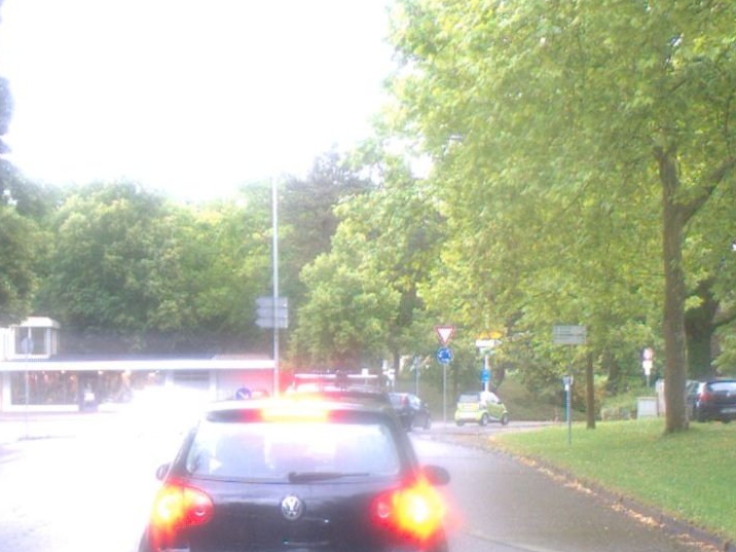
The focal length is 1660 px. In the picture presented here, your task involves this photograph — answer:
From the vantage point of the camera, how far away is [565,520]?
820 inches

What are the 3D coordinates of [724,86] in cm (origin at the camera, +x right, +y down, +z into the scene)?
(626, -315, 2955)

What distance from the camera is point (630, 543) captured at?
1771cm

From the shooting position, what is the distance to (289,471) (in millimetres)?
8796

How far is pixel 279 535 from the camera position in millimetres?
8469

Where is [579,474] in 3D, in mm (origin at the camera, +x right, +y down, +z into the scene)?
(3874, 3481, 30400)

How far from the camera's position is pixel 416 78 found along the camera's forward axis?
3331cm

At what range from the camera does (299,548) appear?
832cm

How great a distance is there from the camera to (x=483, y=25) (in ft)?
78.8

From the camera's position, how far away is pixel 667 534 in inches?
760

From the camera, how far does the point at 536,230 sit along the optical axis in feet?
142
